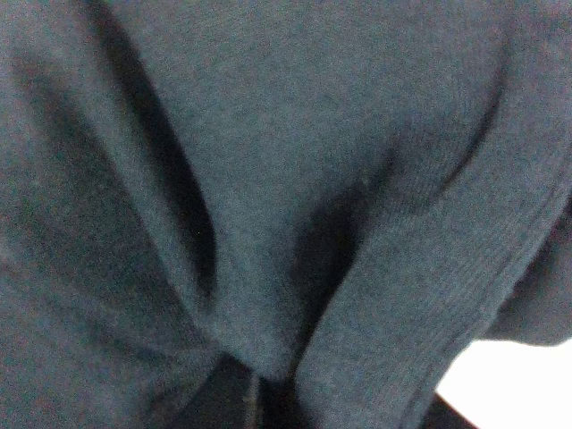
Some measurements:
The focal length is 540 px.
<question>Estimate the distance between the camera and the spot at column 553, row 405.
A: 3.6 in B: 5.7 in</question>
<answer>B: 5.7 in</answer>
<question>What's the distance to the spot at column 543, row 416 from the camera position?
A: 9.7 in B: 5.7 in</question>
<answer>B: 5.7 in</answer>
